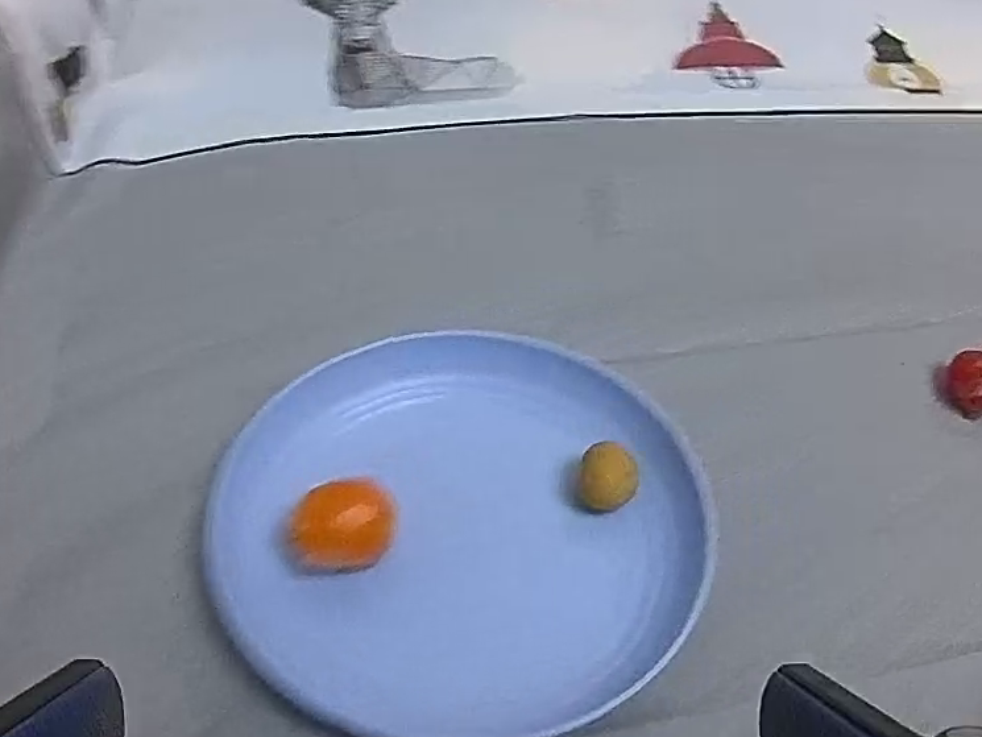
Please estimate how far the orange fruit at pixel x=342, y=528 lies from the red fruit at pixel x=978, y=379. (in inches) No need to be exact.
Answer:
12
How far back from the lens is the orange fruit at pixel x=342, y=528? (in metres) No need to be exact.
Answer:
0.38
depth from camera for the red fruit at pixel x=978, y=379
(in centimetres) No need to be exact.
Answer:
44
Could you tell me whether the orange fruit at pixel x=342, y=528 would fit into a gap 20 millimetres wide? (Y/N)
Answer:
N.
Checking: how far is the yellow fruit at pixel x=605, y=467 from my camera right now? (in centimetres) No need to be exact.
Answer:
40
